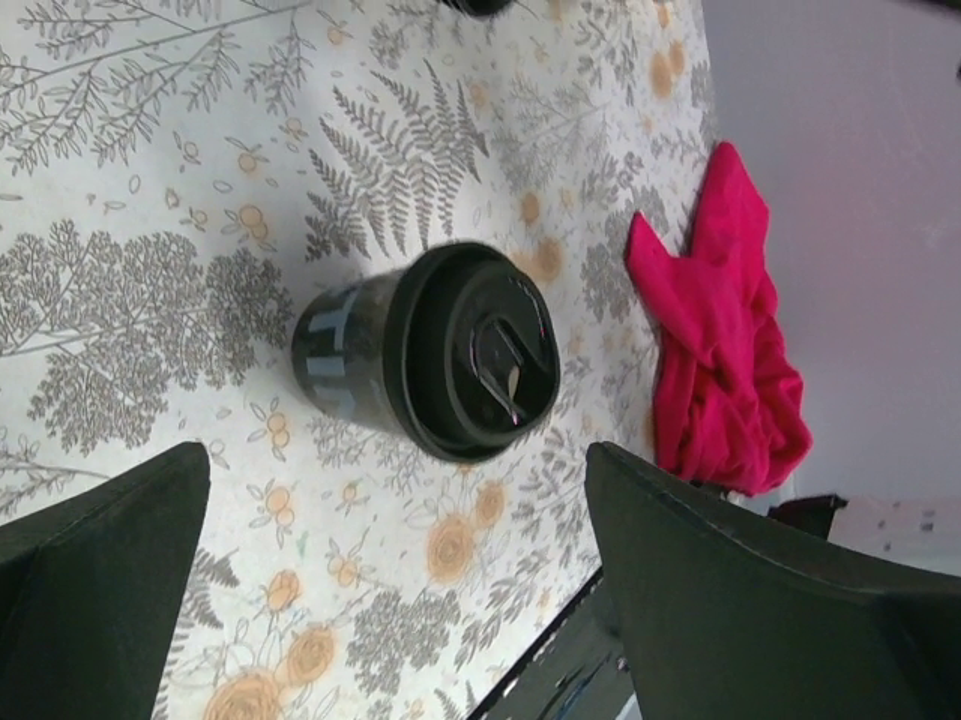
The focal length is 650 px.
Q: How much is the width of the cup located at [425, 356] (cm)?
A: ~10.9 cm
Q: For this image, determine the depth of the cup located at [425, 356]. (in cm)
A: ~23.1 cm
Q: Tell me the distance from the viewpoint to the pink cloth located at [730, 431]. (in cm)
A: ~57.3 cm
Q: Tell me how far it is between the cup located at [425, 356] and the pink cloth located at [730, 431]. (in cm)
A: ~44.7 cm
